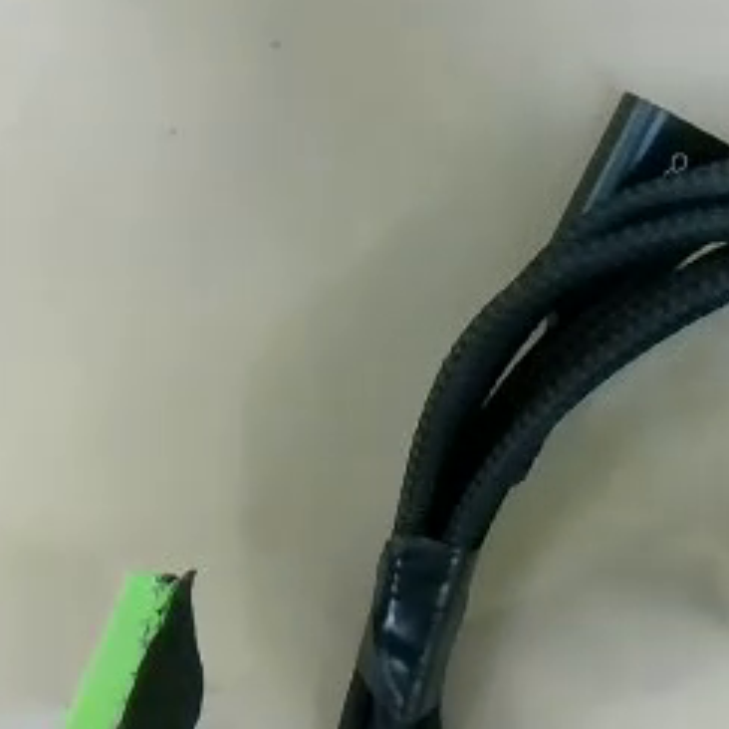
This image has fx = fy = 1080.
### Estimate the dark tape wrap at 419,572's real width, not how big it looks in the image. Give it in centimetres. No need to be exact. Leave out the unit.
1

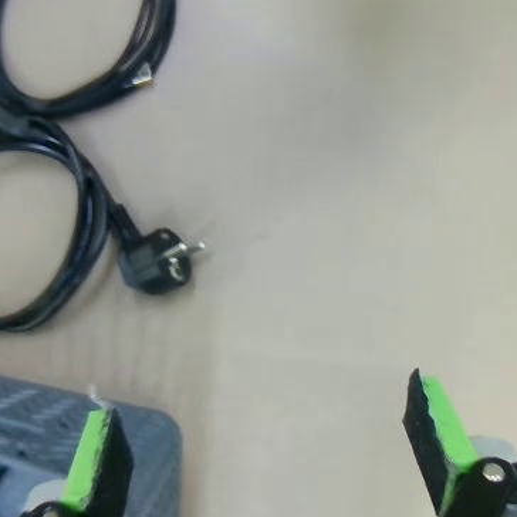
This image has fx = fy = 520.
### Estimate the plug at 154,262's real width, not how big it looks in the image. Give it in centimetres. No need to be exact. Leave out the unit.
5

